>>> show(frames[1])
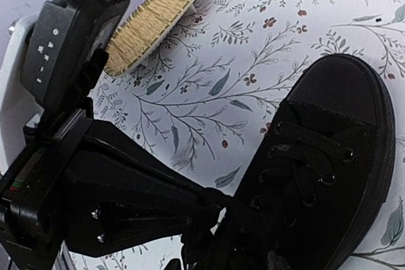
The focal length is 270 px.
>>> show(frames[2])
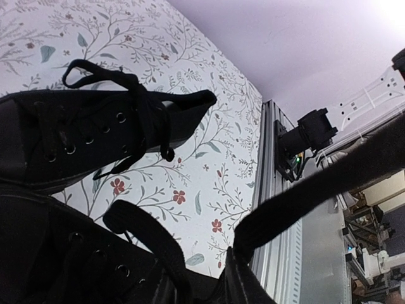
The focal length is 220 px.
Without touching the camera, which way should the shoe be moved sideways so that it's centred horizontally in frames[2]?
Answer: right
